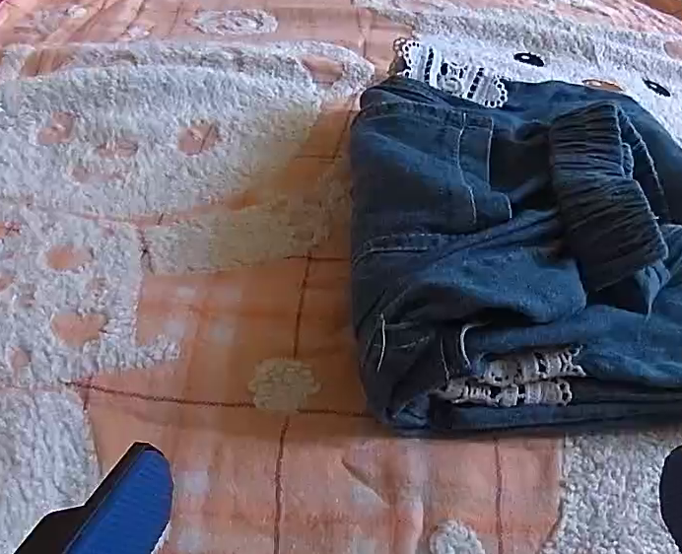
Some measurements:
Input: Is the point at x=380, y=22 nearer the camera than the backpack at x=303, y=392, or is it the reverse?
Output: I don't see a backpack.
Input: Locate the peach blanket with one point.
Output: x=20, y=249
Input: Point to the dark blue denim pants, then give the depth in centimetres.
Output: x=542, y=259, 19.8 centimetres
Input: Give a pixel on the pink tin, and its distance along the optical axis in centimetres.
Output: This photo doesn't show any pink tin.
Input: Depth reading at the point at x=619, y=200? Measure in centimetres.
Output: 19.9 centimetres
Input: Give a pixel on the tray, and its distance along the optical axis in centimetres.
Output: I can't see the tray here.
